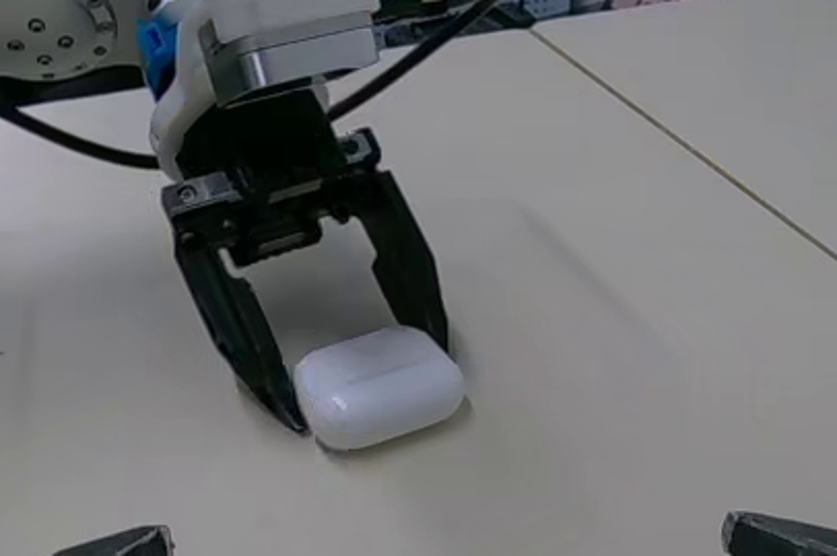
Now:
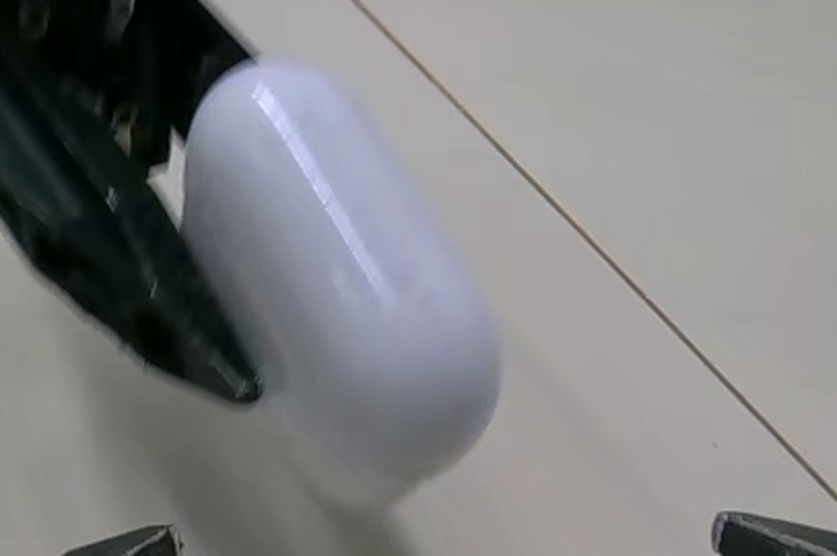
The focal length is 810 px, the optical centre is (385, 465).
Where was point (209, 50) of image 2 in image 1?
moved
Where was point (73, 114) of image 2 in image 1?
moved
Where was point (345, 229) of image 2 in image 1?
moved
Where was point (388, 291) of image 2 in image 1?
moved
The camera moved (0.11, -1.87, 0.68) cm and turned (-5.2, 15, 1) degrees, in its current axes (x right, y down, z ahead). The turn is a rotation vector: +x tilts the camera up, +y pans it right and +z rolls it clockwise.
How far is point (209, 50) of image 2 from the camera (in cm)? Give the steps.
Match in image 1: it moved, so can't triangulate
Depth ≈ 14.6 cm
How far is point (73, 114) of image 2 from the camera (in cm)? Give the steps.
Match in image 1: it moved, so can't triangulate
Depth ≈ 12.3 cm
